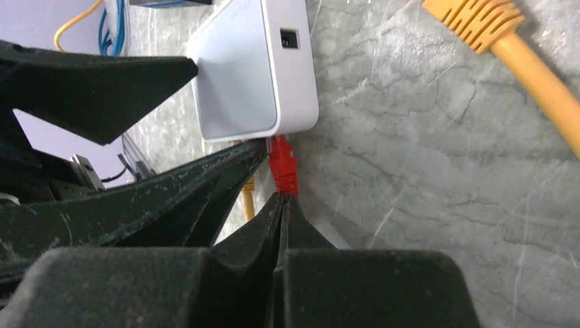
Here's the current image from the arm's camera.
### the camera and point (536, 307) less than 20 centimetres apart? Yes or no?
yes

### Give me the difference in range between point (230, 25) and point (171, 212), the first being farther. Report lengths in cm. Leave out the unit.
3.4

### Work out how far point (459, 26) is from point (536, 307). Report lengths in cm. Leave out the unit.
7.9

### How far from the camera would you say point (136, 28) is? Report lengths in cm. Leave out the unit.
40.4

### Which sits closer to the camera, point (459, 26) or point (321, 90), in this frame?
point (459, 26)

### How far does point (230, 25) sit from point (321, 90)? Report lengths in cm. Leave out the unit.
5.9

### In three-dimensional space, how far apart are point (136, 28) and point (158, 57)? Report lengths in cm. Leave out the unit.
29.7

